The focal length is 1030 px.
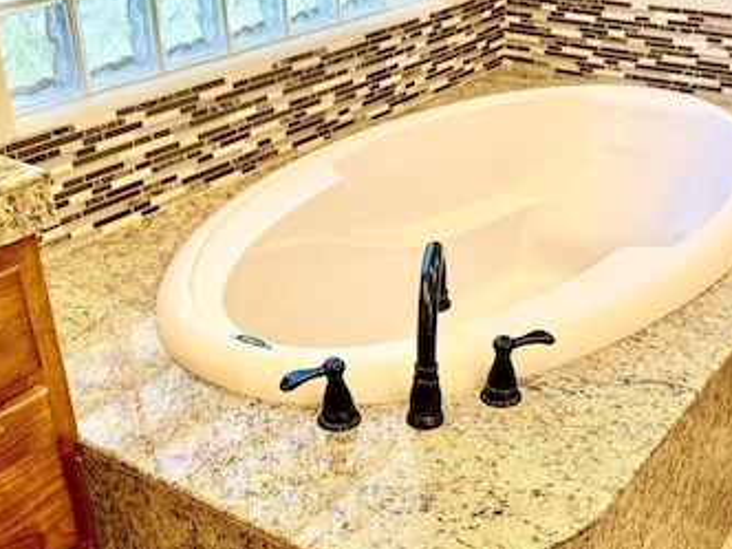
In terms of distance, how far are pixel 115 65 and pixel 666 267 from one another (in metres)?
1.11

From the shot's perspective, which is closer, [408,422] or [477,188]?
[408,422]

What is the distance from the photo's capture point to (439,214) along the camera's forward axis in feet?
8.09

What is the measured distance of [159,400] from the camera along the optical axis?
150cm

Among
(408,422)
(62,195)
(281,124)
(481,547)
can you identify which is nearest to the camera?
(481,547)

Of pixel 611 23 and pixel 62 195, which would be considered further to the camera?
pixel 611 23

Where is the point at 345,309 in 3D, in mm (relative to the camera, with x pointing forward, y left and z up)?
(2173, 43, -75)

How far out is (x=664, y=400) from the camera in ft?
4.75

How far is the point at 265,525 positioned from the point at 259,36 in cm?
135

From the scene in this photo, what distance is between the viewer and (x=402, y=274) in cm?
232

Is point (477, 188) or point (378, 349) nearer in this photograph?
point (378, 349)

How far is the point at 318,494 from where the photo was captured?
1.28 metres

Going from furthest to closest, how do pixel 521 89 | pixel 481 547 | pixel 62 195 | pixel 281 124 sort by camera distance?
pixel 521 89 > pixel 281 124 > pixel 62 195 > pixel 481 547

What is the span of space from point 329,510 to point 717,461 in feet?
2.58

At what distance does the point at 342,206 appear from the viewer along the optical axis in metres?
2.18

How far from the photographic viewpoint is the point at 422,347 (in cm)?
137

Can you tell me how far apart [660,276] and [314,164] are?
797 millimetres

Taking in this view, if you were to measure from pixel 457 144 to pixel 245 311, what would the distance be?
86cm

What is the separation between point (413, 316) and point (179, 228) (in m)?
0.55

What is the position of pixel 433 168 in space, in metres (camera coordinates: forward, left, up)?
(2.45, -0.16, 0.25)

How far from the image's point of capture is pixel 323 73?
241cm

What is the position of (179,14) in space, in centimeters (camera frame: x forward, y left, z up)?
(211, 37, 52)

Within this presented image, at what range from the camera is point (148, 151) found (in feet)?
6.74
